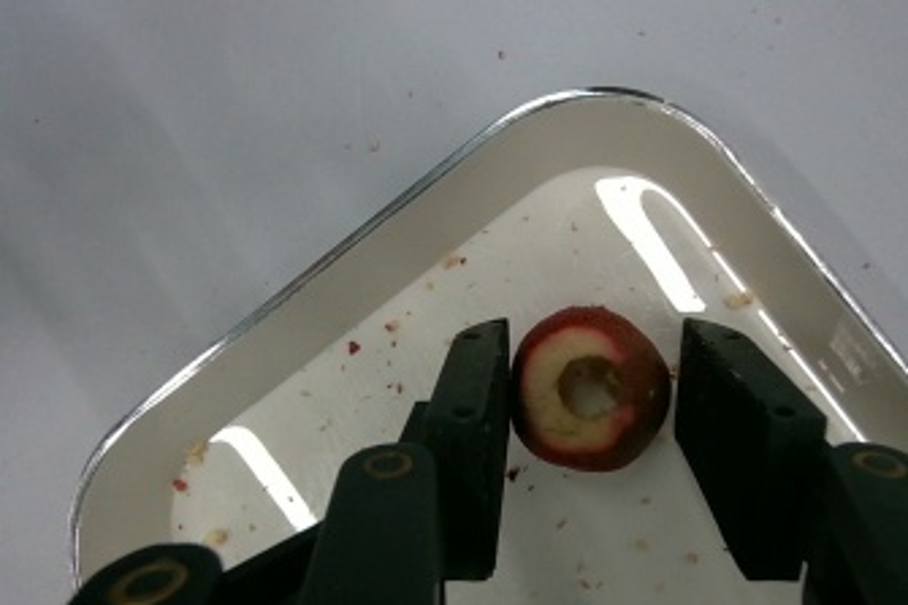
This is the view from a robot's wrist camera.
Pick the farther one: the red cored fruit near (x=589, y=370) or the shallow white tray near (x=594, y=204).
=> The shallow white tray is further away.
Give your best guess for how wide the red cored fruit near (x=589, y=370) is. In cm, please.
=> The red cored fruit near (x=589, y=370): about 2.2 centimetres.
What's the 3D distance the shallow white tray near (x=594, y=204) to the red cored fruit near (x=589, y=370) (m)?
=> Approximately 0.046 metres.
